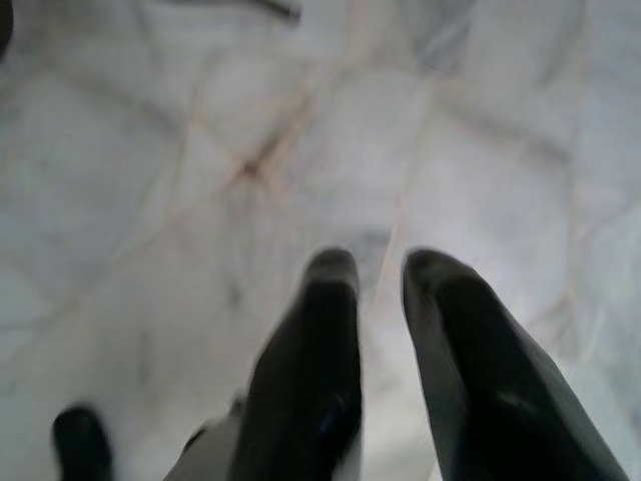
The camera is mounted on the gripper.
- Guess how far pixel (529,36) is from the lens.
- 77.6 cm
- depth from camera for pixel (39,154)
- 81.4 cm
- How far into the scene is pixel (49,160), counting from the camera?
- 81.0 cm
- Pixel (248,331) is how far from the camera?
- 65.8 cm
- How much is the distance from pixel (529,36) to pixel (248,331)?
- 76.2 cm
